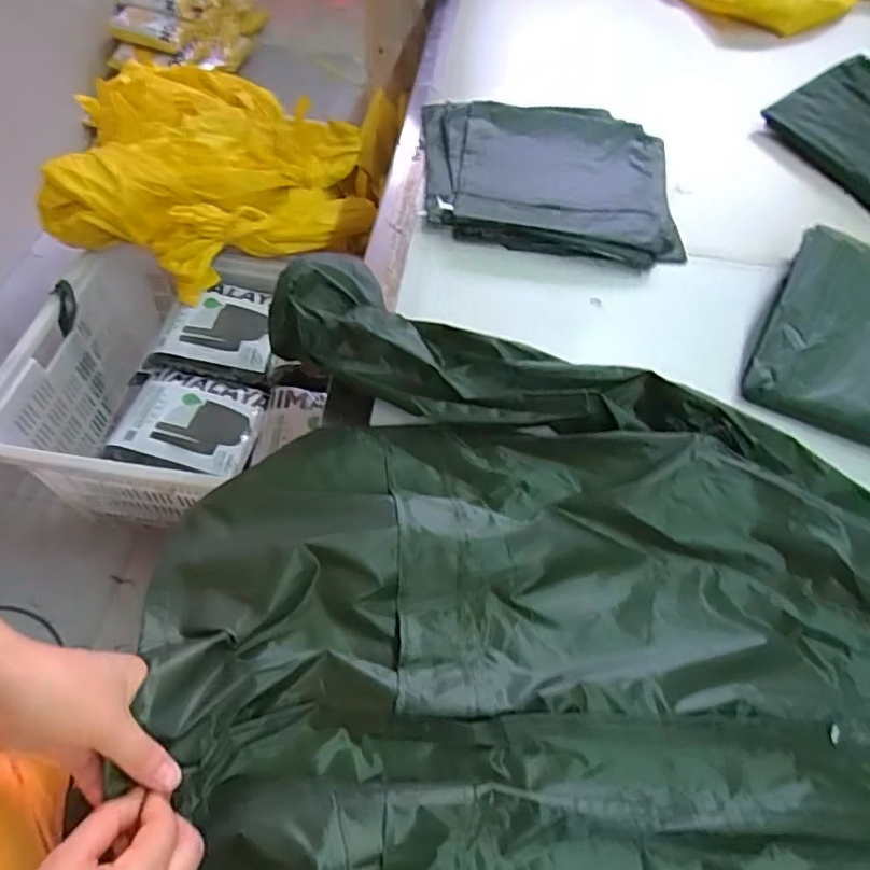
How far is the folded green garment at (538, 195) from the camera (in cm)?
85.5
